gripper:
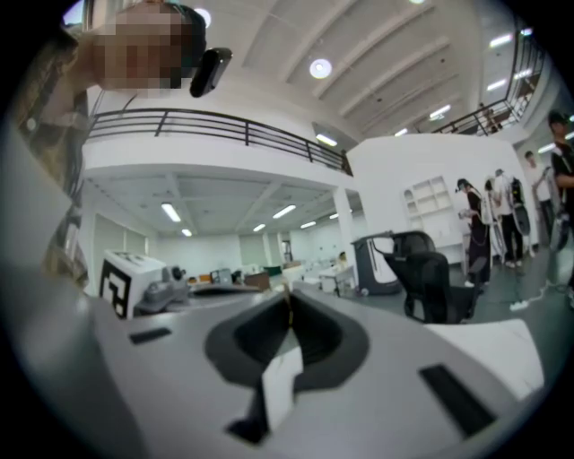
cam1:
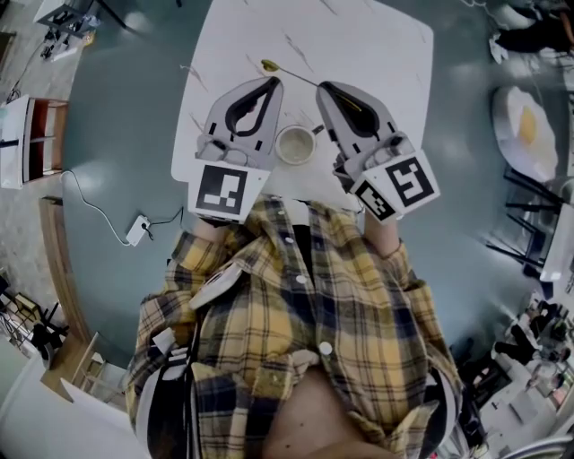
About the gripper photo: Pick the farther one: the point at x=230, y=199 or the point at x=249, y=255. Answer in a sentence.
Of the pair the point at x=230, y=199 and the point at x=249, y=255, the one farther out is the point at x=249, y=255.
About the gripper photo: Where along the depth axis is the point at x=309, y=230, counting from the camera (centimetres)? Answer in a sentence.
The distance from the camera to the point at x=309, y=230 is 699 cm.
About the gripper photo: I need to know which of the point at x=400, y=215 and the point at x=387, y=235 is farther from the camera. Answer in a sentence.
Between the point at x=400, y=215 and the point at x=387, y=235, the greater distance from the camera belongs to the point at x=400, y=215.
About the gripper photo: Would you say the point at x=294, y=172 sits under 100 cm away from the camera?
No.
